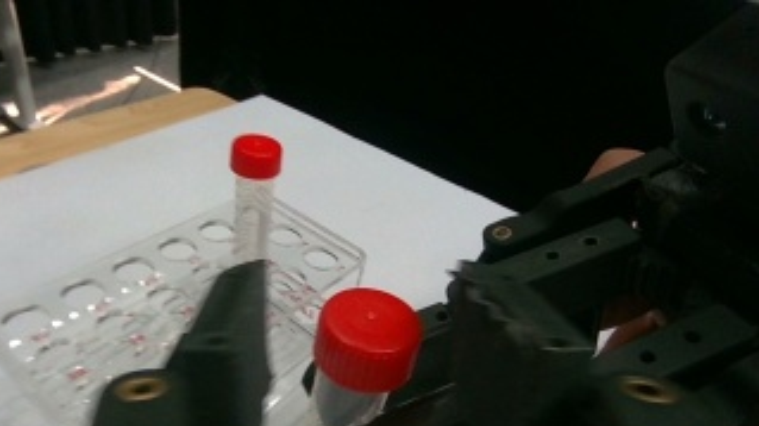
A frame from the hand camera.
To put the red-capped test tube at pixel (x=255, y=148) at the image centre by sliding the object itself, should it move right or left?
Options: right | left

right

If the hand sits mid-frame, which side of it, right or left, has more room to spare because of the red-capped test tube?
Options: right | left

right

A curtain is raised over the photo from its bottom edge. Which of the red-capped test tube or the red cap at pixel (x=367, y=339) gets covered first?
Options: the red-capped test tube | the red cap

the red cap

